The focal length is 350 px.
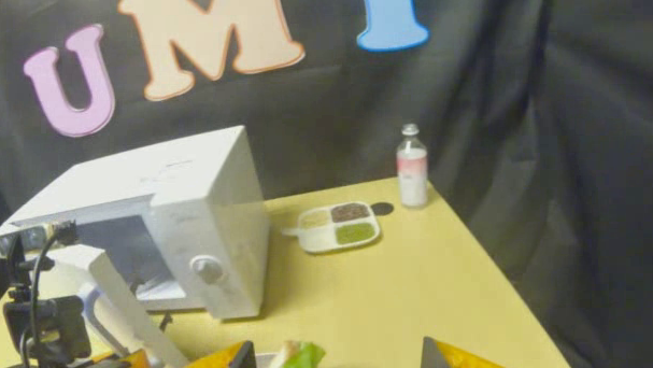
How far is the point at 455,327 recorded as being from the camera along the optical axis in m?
0.42

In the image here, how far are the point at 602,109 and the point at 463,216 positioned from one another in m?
0.54

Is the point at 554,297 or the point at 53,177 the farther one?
the point at 554,297

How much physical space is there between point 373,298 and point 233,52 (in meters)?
0.60

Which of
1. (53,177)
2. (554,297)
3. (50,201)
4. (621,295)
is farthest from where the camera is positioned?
(554,297)

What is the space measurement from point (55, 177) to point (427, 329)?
3.319 ft

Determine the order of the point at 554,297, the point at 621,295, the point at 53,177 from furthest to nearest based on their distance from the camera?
the point at 554,297, the point at 53,177, the point at 621,295

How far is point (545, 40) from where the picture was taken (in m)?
0.66

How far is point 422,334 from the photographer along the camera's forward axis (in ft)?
1.38

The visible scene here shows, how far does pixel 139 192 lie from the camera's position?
42.3 centimetres

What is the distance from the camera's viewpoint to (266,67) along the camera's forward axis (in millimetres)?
695

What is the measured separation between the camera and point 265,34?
0.66 metres

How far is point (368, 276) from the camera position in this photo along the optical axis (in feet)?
1.83

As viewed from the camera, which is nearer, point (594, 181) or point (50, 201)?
point (50, 201)

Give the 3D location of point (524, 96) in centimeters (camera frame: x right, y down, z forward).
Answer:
(51.1, -26.8, 77.3)

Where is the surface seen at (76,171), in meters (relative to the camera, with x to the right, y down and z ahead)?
(-0.536, -0.041, 0.604)

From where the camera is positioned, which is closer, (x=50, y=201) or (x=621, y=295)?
(x=50, y=201)

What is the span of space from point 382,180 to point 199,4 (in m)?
0.64

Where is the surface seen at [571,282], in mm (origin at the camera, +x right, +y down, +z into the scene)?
(717, 313, 788)

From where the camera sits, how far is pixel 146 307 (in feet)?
1.69

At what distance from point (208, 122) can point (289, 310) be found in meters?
0.50

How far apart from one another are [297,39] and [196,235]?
50.0 cm

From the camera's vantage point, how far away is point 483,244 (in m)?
0.98
